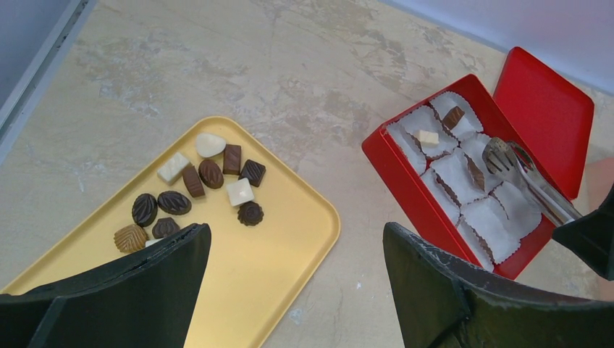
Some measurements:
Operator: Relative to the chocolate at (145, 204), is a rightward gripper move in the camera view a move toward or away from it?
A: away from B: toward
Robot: A: away from
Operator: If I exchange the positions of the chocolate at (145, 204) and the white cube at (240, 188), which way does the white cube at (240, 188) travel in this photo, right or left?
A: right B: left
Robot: B: left
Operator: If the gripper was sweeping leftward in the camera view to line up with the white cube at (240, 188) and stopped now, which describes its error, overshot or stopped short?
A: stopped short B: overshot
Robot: A: stopped short
